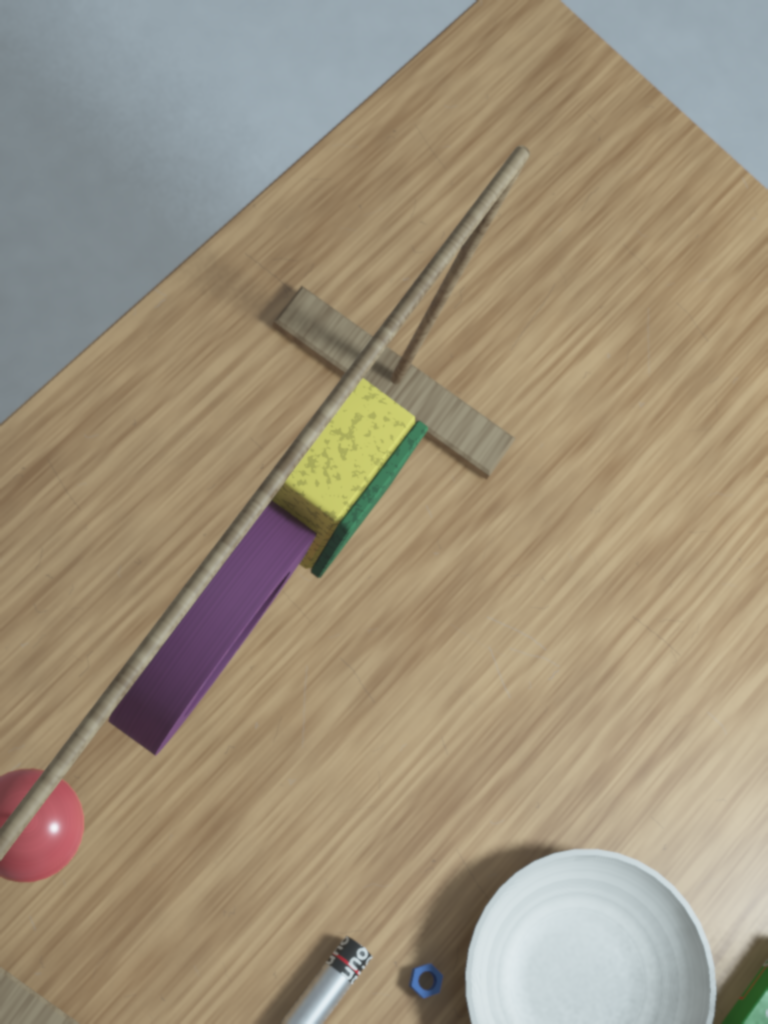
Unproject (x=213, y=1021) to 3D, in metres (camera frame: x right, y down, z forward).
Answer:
(-0.091, 0.272, 0.830)

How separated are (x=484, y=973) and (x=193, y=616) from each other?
13.81 inches

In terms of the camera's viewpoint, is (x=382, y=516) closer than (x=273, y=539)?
No

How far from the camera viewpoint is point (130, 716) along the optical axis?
621 mm

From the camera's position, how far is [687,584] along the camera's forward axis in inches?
37.38

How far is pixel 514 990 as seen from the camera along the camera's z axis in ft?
2.822

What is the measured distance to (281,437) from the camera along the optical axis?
0.926m

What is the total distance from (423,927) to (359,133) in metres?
0.491

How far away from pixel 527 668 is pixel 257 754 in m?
0.168

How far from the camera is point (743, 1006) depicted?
0.871 m

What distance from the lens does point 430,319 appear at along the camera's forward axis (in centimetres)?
84.0

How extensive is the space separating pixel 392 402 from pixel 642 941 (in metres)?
0.398

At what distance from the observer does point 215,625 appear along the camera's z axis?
601mm

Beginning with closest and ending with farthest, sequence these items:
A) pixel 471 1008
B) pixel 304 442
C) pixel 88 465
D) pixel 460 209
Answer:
1. pixel 304 442
2. pixel 471 1008
3. pixel 88 465
4. pixel 460 209

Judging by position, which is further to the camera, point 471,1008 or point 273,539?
point 471,1008

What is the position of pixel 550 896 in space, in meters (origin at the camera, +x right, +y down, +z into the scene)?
(0.094, 0.216, 0.873)

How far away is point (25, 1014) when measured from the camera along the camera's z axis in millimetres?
802
